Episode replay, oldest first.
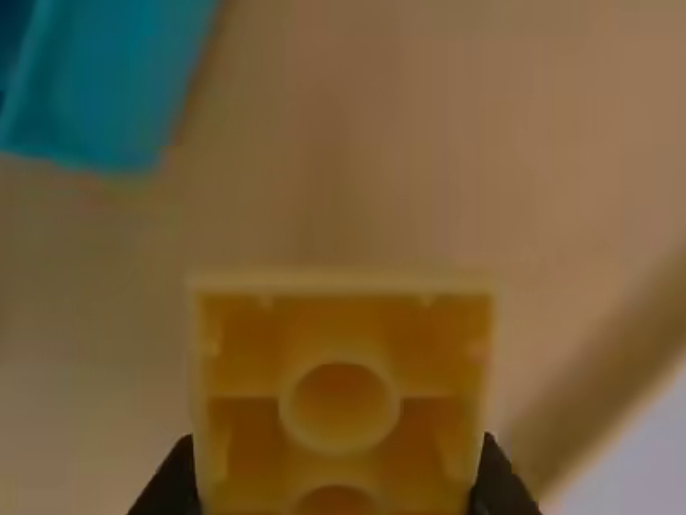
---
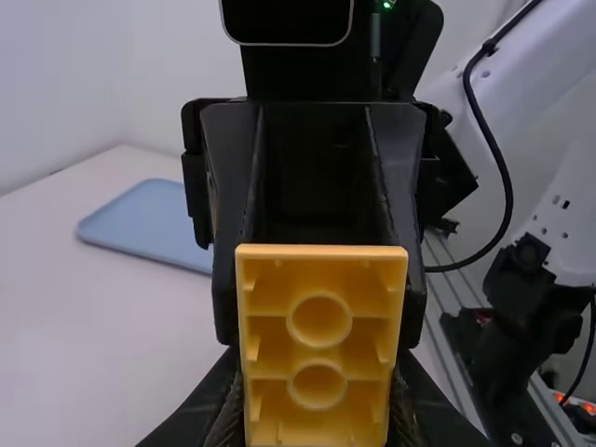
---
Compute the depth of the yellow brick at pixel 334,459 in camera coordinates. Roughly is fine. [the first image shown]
~7 centimeters
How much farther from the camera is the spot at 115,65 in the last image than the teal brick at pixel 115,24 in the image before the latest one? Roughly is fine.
73 centimeters
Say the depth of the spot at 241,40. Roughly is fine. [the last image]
~12 centimeters
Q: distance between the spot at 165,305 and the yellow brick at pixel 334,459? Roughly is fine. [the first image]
~5 centimeters
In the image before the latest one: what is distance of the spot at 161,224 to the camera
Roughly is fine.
~11 centimeters
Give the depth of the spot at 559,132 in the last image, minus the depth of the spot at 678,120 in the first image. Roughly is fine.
67 centimeters
